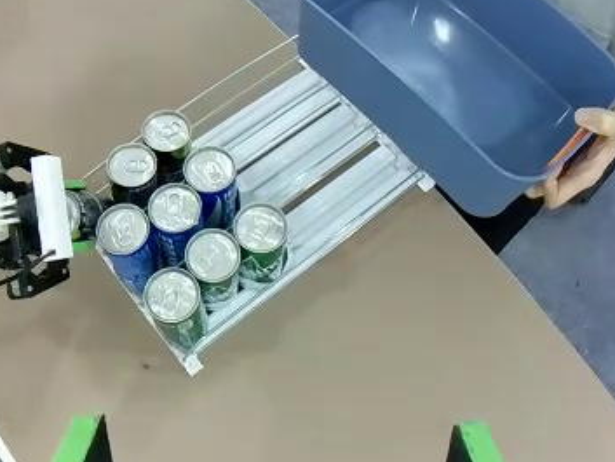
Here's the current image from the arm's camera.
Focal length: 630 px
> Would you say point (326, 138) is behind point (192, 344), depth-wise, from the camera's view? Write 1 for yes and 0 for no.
1
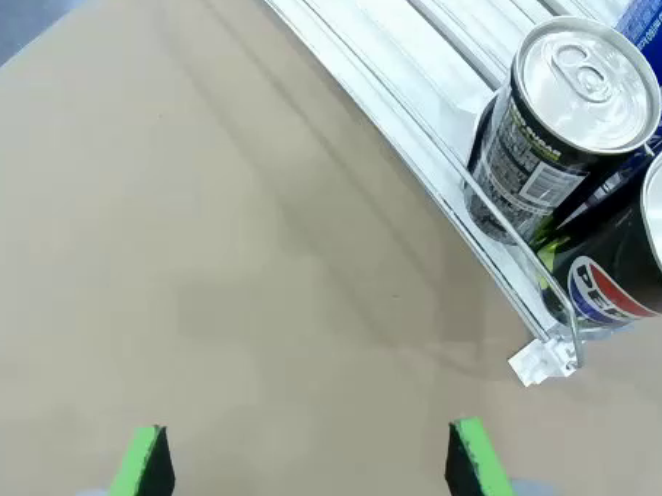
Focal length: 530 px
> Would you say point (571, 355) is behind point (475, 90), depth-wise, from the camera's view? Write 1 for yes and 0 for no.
0
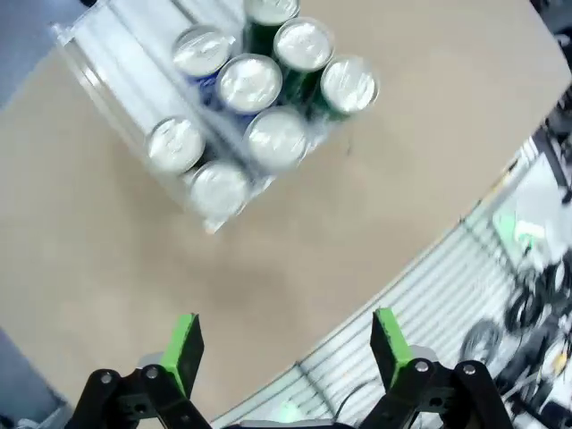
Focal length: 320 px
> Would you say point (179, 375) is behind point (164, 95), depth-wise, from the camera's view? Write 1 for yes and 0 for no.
0
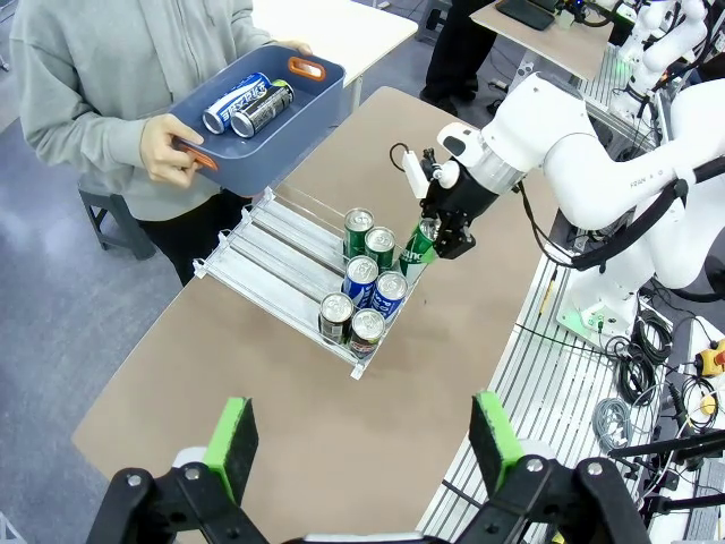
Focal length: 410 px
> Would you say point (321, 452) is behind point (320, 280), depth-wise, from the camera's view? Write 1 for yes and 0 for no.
0
